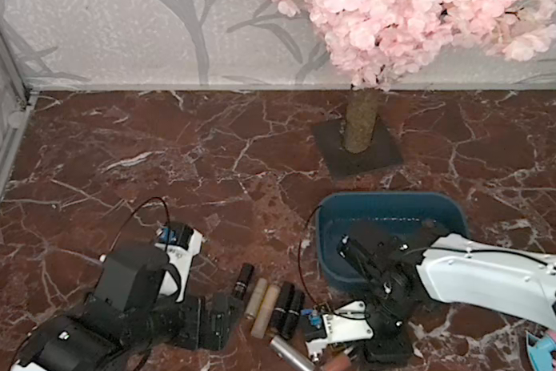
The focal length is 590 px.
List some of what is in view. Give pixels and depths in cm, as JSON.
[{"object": "silver lipstick tube", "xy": [294, 357], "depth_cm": 86.4}, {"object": "tan matte lipstick tube", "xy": [262, 319], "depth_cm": 90.6}, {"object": "beige gold lipstick tube", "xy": [254, 300], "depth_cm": 92.3}]
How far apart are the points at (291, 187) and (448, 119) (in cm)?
35.7
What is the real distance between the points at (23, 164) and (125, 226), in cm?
25.0
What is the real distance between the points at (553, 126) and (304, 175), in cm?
51.8
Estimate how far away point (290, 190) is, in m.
1.079
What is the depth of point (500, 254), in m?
0.597
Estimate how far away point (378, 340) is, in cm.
78.8
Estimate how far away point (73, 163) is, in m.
1.118
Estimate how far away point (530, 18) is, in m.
0.769
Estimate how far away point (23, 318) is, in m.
0.920
